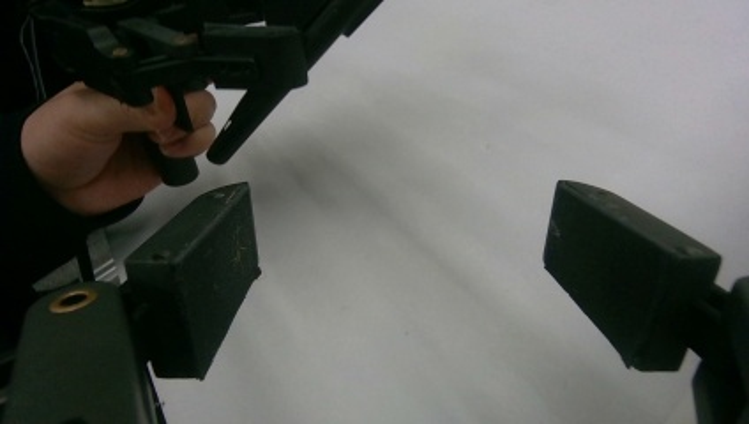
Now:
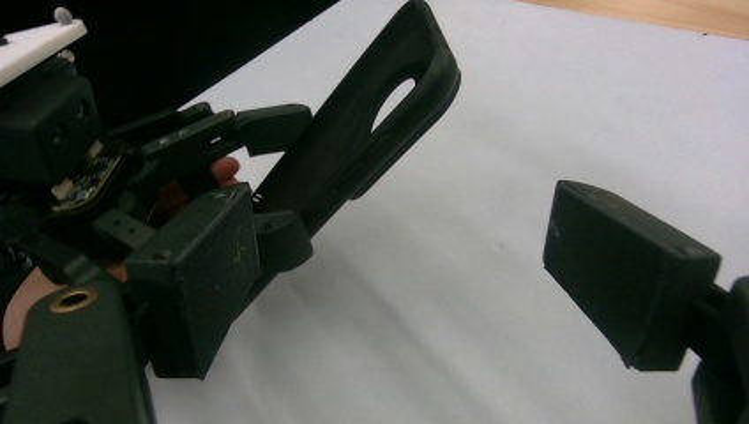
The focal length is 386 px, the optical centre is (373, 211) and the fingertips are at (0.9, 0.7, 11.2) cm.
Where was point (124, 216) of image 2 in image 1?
[154, 25]
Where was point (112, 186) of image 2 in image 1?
[139, 4]
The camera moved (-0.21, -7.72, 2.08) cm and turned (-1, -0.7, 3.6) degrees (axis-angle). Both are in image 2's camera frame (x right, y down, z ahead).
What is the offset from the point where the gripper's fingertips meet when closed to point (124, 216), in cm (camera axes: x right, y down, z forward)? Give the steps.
Match in image 1: (154, 25)
Lens distortion: small
With the camera's turn undone = (154, 25) rotated by (1, 0.7, -3.6) degrees = (147, 32)
Parallax in y = 32 - 216 = -184 px
Pixels from centre = 32 - 211 = -179 px
Depth = (focal length × move down - pixels from centre × move ahead) / parallax = (386 × (-7.72) - (-179) × 2.08) / (-184) = (-2979.92 - (-372.32)) / (-184) = -2607.6 / (-184) = 14.2 cm
Right of the camera = (x - centre x) × depth / focal length = (124 - 373) × 14.2 / 386 = -9.2 cm
Down from the camera = (y - centre y) × depth / focal length = (216 - 211) × 14.2 / 386 = 0.2 cm
From the fingertips = (right, down, depth) - fingertips = (-9.2, 0.2, 14.2) - (0.9, 0.7, 11.2) = (-10.1, -0.5, 3.0) cm
Between the fingers? no
